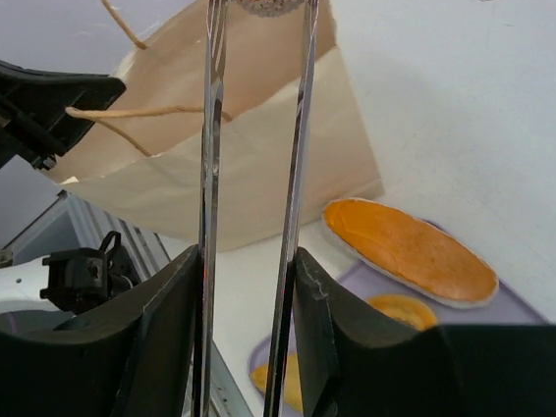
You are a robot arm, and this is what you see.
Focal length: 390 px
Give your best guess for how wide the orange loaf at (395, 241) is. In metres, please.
About 0.073m.
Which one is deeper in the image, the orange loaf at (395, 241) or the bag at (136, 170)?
The orange loaf.
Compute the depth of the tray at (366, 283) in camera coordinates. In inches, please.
About 19.1in.
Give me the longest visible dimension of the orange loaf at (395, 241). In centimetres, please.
About 20.1cm.
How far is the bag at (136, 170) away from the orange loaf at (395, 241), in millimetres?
About 294mm.
